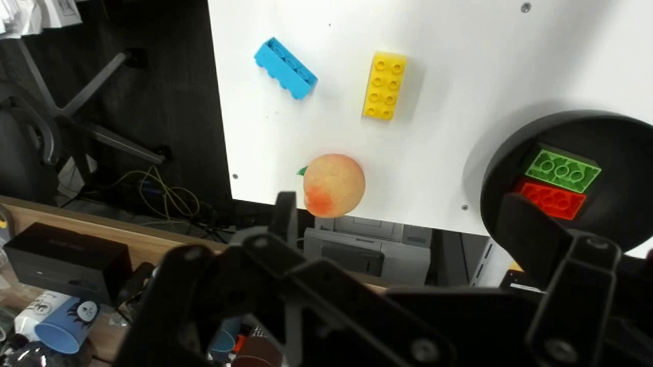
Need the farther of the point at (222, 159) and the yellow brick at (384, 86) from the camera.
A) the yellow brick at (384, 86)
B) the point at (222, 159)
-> B
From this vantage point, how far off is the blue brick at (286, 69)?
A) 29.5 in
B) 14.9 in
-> B
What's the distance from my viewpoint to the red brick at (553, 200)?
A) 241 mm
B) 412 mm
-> B
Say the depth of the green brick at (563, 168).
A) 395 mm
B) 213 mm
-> A
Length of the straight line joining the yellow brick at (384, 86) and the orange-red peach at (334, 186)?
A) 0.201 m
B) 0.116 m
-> B
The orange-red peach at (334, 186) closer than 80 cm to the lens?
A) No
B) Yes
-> B
